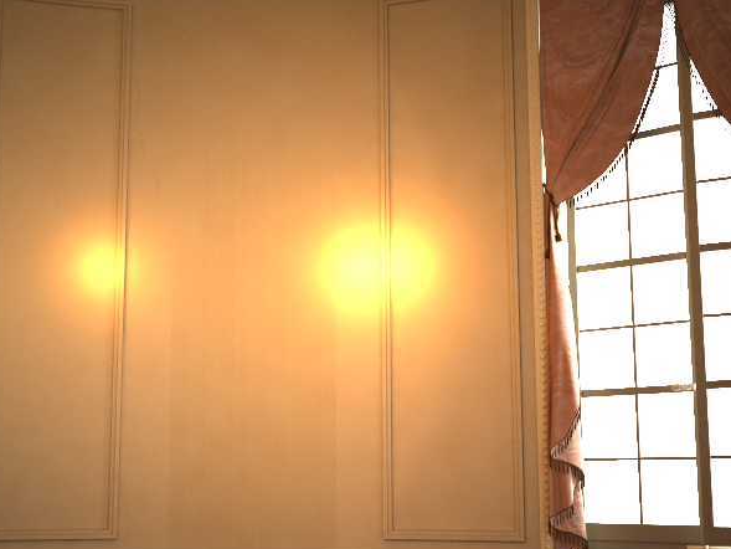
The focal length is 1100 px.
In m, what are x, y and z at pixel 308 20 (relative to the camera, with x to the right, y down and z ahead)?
(-0.31, -1.36, 5.95)

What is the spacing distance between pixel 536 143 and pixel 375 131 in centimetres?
85

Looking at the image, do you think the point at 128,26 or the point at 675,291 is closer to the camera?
the point at 675,291

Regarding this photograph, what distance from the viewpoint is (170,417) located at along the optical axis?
18.2 ft

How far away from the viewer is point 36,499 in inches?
210

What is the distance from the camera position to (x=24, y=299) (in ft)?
18.0

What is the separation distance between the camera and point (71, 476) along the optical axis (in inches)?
213

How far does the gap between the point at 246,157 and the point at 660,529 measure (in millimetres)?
2781

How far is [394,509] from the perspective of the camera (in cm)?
539

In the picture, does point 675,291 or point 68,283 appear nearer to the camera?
point 675,291

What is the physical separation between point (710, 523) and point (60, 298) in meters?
3.29

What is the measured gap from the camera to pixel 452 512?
5.32m

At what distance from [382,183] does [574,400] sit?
1.50 m

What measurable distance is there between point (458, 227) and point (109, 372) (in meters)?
1.91

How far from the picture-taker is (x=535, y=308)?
534 cm

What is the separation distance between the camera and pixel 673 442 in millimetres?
5112

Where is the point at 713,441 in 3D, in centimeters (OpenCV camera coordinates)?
(154, 74, 490)

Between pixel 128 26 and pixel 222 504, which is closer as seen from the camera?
pixel 222 504

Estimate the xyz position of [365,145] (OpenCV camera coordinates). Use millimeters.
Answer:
(-2, -668, 5773)

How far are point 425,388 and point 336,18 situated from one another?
204 centimetres

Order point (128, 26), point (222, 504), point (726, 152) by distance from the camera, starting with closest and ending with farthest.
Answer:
point (726, 152) < point (222, 504) < point (128, 26)

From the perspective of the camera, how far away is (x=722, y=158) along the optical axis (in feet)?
16.7

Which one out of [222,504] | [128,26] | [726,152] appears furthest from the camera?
[128,26]
